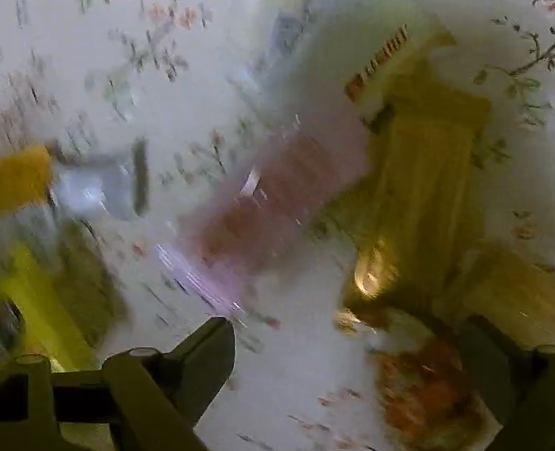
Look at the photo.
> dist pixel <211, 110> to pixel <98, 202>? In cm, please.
7.2 cm
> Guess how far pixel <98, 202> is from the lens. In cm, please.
24.7 cm
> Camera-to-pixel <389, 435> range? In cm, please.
20.3 cm
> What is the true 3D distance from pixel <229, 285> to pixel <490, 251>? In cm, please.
10.4 cm
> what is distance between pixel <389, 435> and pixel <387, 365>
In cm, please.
4.7 cm
